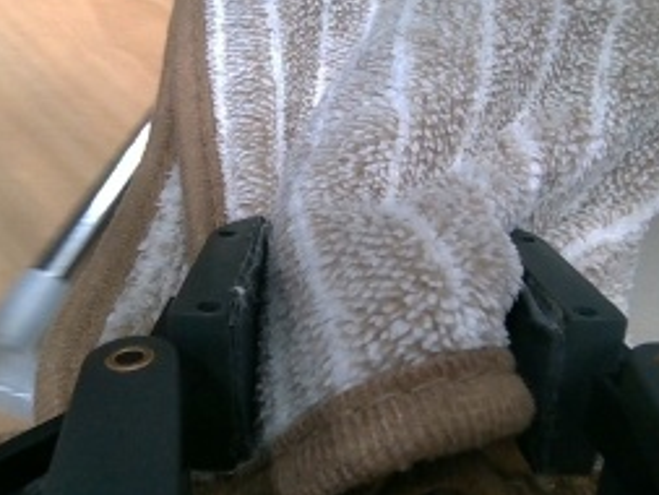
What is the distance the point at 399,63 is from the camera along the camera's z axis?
0.338ft

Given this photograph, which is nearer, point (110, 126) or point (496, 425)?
point (496, 425)

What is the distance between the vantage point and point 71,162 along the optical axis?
0.15 metres

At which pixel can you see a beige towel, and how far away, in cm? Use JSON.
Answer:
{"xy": [449, 131], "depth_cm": 9.8}

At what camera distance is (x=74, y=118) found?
15.6 cm

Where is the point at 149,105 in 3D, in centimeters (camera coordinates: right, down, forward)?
(-5.1, -4.0, 15.9)

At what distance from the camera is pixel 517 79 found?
103 mm

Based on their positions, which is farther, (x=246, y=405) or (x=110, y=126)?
(x=110, y=126)

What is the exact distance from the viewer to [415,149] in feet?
0.32

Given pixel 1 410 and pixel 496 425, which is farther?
pixel 1 410

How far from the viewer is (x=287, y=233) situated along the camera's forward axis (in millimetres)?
93

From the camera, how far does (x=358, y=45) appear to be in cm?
11.3

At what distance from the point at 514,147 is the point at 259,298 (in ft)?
0.17

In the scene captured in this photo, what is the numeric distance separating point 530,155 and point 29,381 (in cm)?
9.6

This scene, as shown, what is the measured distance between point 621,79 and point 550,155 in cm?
2.0

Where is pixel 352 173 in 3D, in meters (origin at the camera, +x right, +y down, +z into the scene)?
(0.004, -0.012, 0.094)

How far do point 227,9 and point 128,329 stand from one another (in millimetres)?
70

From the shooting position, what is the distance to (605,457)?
0.07 meters
